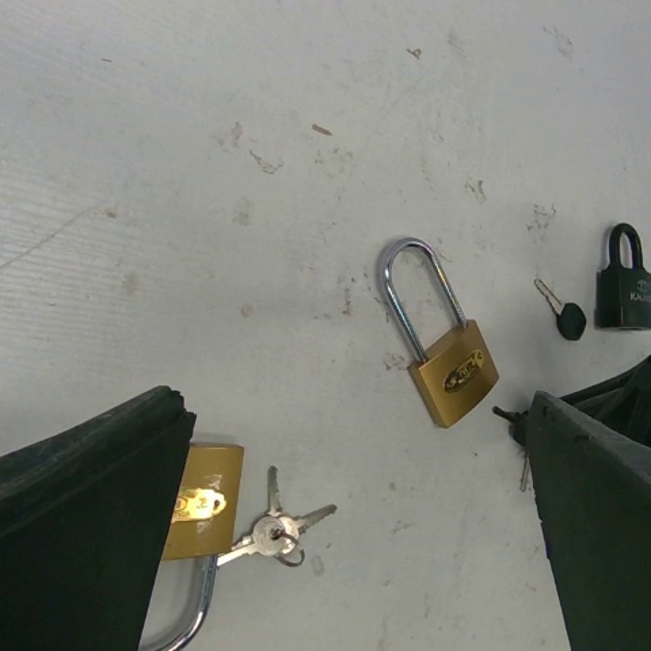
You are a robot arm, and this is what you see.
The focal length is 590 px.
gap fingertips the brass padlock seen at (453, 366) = 22 cm
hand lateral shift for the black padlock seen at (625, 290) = Right: 20 cm
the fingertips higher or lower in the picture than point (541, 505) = Higher
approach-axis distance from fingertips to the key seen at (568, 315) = 21 cm
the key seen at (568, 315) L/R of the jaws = Right
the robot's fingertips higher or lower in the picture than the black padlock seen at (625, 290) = Lower
